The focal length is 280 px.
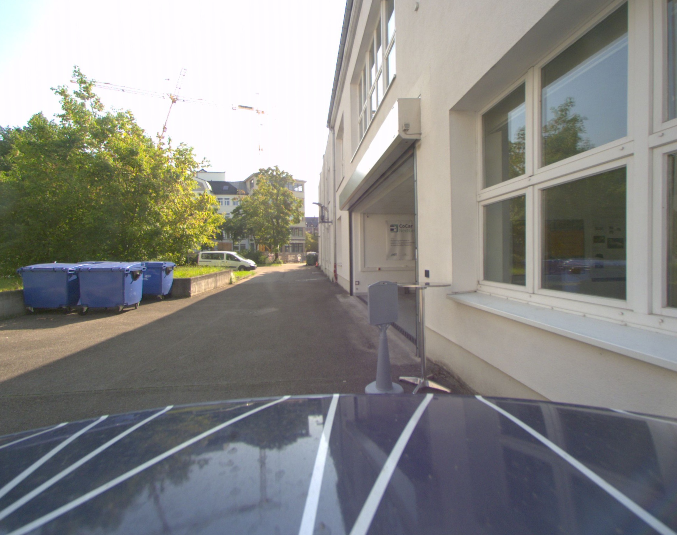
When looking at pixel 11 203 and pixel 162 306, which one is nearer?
pixel 162 306

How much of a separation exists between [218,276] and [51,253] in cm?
645

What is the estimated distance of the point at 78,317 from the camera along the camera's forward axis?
280 inches

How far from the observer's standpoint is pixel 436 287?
354 centimetres

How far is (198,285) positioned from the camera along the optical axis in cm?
1083

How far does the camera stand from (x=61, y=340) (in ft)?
18.5

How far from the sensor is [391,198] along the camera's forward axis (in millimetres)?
6769

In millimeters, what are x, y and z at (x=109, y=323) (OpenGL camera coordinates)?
(-5741, -1403, -6999)

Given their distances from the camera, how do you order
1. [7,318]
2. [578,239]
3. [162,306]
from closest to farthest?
[578,239] → [7,318] → [162,306]

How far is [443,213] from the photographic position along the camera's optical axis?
3222mm

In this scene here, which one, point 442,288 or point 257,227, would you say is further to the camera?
point 257,227

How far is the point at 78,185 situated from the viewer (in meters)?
10.2

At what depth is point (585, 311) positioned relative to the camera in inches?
168

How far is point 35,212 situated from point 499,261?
14.5 metres

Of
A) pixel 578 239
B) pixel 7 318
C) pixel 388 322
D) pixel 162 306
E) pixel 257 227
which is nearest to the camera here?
pixel 388 322

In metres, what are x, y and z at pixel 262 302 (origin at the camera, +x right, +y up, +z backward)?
(-2.73, -1.24, -10.12)

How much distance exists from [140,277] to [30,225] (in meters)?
5.20

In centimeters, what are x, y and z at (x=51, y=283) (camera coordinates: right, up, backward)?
(-734, -40, -707)

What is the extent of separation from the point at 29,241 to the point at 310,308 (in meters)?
10.5

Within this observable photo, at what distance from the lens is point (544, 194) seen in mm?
2221

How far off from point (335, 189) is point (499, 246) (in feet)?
39.8

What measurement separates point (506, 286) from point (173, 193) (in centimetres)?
1369

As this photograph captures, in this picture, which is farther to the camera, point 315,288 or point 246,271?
point 246,271
